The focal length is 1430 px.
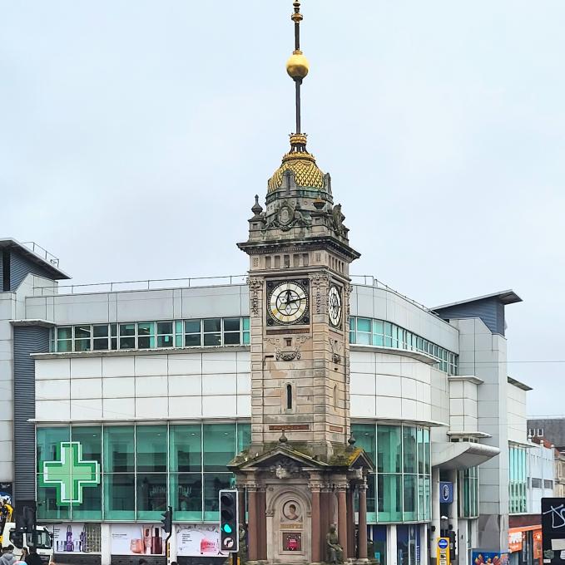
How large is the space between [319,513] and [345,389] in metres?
7.12

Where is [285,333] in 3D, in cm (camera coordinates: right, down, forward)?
(15, 233, 6512)

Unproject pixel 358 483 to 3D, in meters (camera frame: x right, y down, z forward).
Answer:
(3.43, 9.15, 64.75)

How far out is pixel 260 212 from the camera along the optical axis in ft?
221

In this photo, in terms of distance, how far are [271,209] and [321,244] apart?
12.0ft

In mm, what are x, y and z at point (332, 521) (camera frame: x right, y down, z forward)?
(2193, 10509, 62750)

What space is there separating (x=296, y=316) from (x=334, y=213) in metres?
5.37

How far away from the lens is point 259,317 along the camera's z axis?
65.4m

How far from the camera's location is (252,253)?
217 feet

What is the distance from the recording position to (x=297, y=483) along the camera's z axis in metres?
63.1

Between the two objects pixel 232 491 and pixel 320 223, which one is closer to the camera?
pixel 232 491

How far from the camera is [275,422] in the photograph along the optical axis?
64.4 m

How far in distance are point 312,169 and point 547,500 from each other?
1000 inches

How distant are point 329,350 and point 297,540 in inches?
343

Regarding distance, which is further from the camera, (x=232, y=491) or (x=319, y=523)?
(x=319, y=523)

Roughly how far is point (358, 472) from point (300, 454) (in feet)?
10.2

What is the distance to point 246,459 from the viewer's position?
209 feet

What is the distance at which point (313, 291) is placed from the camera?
213ft

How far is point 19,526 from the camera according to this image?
2687 inches

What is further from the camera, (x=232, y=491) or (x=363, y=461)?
(x=363, y=461)

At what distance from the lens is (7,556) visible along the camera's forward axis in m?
38.7
